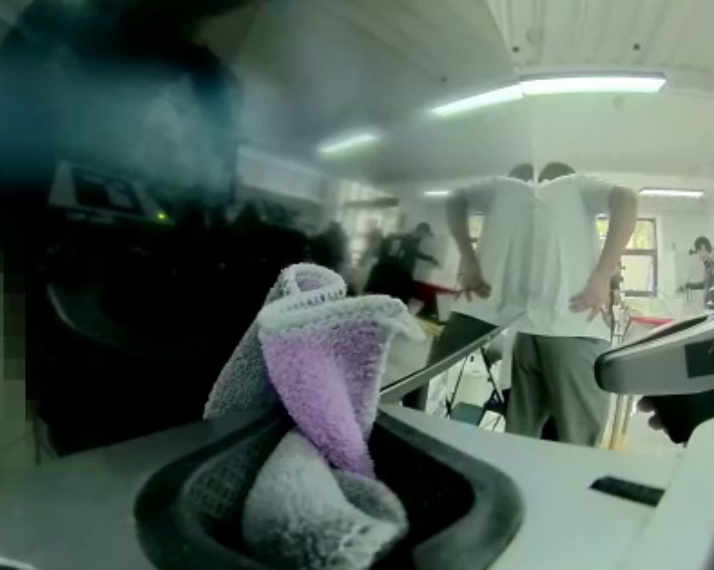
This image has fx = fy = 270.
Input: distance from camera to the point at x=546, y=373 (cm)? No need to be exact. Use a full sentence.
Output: Looking through the camera, the point at x=546, y=373 is about 93 cm away.
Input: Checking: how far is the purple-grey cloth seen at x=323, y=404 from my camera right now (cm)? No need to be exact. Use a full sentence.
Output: The purple-grey cloth seen at x=323, y=404 has a depth from the camera of 8 cm.
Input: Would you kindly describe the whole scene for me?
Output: A soft purple and grey cloth rests in a dark container with mesh-like sides on a light surface, and the left side of the view is mostly dark. Behind it, a person in a white top and grey trousers stands with hands near the hips, appearing doubled as if reflected. The room has long ceiling lights, windows and other people further back.
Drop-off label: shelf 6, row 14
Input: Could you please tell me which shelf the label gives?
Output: Shelf 6
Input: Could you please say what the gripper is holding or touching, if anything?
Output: Nothing that can be clearly seen.
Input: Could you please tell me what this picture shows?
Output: A fuzzy purple and grey cloth sits in a dark basket-like container on a pale surface, with people standing in a bright room behind it.
